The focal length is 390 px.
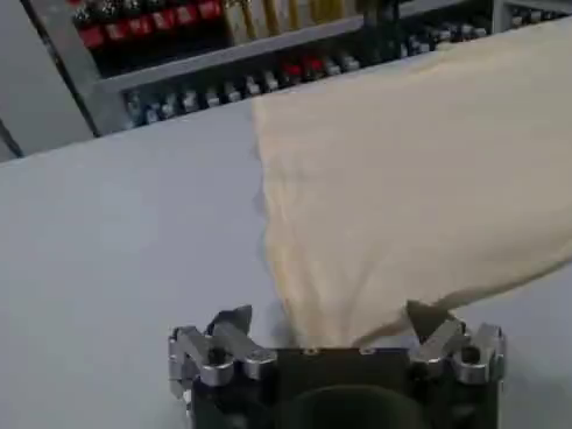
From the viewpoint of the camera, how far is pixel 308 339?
22.9cm

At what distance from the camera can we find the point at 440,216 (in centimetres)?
29.1

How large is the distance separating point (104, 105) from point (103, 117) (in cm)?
5.3

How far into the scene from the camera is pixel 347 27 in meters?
1.249

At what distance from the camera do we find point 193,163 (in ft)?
1.493

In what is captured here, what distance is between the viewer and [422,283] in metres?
0.243

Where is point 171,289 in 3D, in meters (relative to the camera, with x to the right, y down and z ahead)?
(-0.085, 0.056, 0.291)

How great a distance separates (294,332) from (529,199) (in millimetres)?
206

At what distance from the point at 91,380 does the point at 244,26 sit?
120.3 centimetres

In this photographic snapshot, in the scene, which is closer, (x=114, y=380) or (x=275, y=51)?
(x=114, y=380)

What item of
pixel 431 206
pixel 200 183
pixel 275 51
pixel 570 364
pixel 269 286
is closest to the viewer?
pixel 570 364

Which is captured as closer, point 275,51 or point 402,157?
point 402,157

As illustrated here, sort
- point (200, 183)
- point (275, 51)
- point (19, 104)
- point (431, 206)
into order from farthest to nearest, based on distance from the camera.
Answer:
1. point (19, 104)
2. point (275, 51)
3. point (200, 183)
4. point (431, 206)

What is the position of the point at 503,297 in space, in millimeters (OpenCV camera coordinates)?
(131, 50, 222)

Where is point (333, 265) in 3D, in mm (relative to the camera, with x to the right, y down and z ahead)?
(35, 36, 274)

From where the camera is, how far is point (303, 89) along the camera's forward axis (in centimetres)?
57.9

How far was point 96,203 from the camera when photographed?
429 millimetres

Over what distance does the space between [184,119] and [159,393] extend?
1.431 feet

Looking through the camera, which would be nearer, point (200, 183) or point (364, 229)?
point (364, 229)

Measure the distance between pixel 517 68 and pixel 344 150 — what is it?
0.284 meters

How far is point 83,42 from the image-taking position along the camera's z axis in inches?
47.17

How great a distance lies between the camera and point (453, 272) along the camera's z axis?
0.803 feet

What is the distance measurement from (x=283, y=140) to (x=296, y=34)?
91.4 cm
